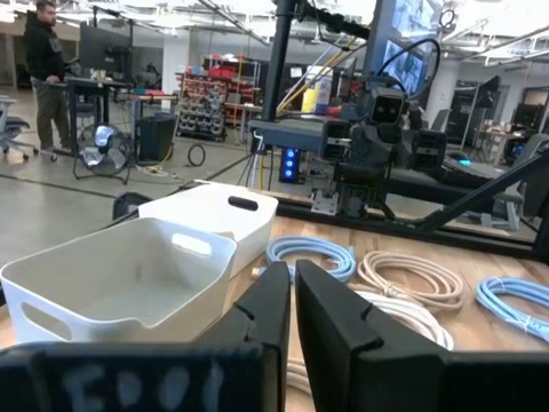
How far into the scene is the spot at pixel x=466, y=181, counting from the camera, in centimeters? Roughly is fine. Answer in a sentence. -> The spot at pixel x=466, y=181 has a depth from the camera of 91 cm.
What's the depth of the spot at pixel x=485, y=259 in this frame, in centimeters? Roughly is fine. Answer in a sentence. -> Measured from the camera, the spot at pixel x=485, y=259 is 66 cm away.
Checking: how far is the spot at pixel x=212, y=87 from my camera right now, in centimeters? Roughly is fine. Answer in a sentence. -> Seen from the camera, the spot at pixel x=212, y=87 lies at a depth of 436 cm.
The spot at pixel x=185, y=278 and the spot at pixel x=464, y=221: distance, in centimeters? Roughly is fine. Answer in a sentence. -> The spot at pixel x=185, y=278 and the spot at pixel x=464, y=221 sit about 59 cm from each other.
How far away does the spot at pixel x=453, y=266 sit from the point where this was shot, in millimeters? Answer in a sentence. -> The estimated depth of the spot at pixel x=453, y=266 from the camera is 623 mm.
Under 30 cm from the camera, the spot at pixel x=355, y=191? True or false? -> False.
